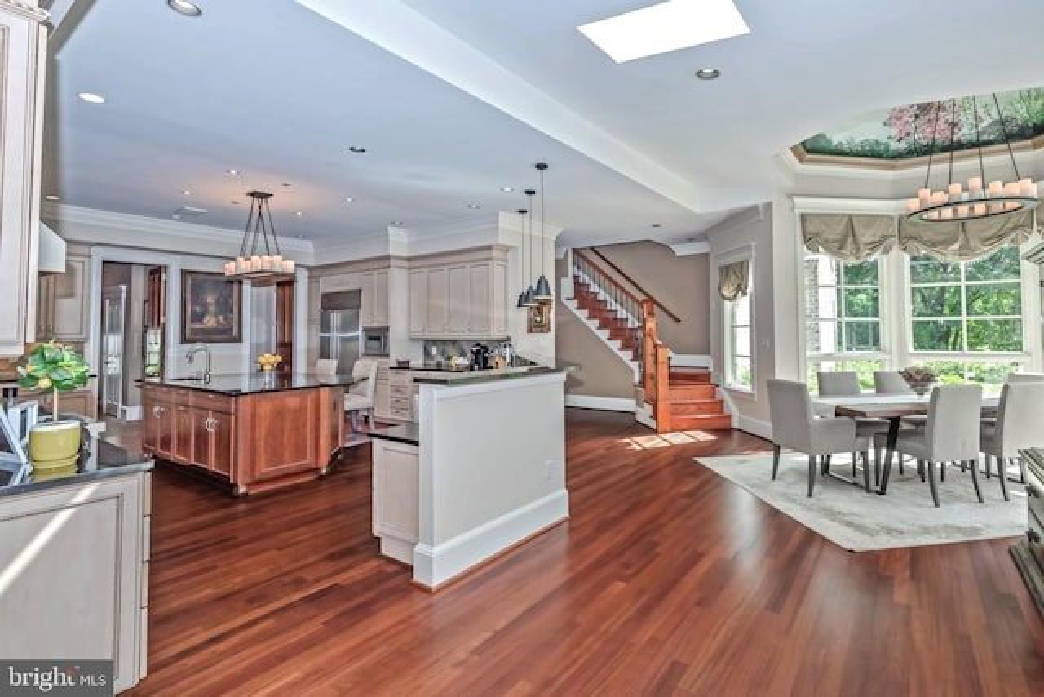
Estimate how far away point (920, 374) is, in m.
4.918
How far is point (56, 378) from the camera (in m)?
1.909
